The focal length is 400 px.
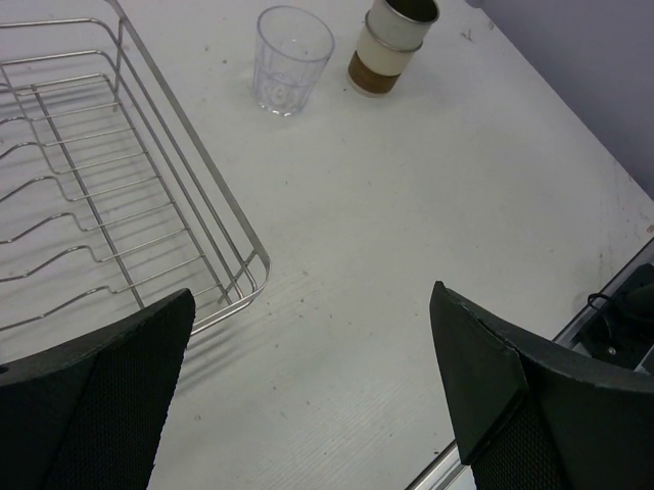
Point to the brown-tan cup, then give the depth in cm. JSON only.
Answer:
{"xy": [393, 46], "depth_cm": 46.5}

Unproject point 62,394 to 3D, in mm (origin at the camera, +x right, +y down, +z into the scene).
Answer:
(-54, 29, 79)

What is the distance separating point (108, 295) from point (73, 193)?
0.344 feet

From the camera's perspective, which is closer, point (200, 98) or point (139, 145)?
point (139, 145)

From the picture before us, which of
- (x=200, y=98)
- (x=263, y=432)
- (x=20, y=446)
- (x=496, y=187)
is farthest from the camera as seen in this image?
(x=496, y=187)

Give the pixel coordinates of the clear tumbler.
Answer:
(290, 58)

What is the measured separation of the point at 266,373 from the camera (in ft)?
1.14

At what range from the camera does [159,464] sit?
0.29m

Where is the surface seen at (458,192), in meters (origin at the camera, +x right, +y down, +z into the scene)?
(0.161, -0.072, 0.512)

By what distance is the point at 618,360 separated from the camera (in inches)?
17.94

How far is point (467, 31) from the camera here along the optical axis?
2.255ft

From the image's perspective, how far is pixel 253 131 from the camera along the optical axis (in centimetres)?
45.1

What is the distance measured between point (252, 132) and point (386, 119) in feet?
0.60

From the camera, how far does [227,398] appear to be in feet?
1.07

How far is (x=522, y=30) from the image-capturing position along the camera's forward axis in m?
0.74

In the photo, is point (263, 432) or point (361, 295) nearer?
point (263, 432)

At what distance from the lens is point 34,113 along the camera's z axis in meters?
0.38

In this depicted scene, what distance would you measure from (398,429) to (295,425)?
0.10 metres

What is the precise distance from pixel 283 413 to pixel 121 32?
35.9cm
